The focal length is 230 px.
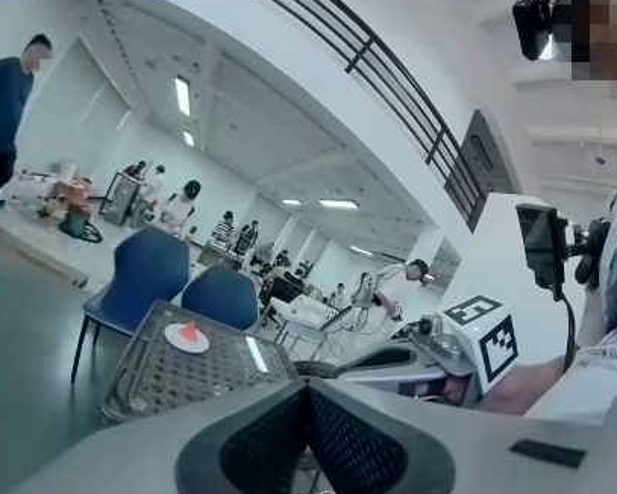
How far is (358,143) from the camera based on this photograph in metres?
2.314

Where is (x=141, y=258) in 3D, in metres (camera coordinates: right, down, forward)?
(-0.950, 0.050, 1.126)

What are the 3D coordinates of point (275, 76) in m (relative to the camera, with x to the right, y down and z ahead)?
(-0.296, -1.596, 1.877)

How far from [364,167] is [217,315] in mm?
2872

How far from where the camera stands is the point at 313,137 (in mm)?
3156

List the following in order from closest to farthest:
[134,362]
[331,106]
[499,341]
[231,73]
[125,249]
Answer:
[499,341] → [134,362] → [125,249] → [331,106] → [231,73]

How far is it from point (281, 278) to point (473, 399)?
3.559 m

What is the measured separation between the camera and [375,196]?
3.923 m

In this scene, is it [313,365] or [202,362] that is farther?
[313,365]

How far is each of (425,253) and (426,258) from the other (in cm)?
7.5

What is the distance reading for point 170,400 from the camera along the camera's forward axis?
0.417m

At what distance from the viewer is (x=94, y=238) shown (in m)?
2.880

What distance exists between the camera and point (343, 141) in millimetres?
2874

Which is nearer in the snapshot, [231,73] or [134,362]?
[134,362]

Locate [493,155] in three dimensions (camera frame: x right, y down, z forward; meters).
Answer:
(4.940, -2.550, 5.056)

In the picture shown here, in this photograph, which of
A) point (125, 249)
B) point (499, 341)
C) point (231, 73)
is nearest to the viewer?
point (499, 341)

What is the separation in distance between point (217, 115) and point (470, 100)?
459.4cm

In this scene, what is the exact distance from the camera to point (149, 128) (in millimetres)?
4792

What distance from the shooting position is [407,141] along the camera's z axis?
8.065ft

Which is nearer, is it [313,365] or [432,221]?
[313,365]

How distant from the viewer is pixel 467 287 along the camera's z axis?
324.6 centimetres

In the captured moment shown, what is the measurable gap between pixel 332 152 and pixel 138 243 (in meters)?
2.856

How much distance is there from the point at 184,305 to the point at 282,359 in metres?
0.619
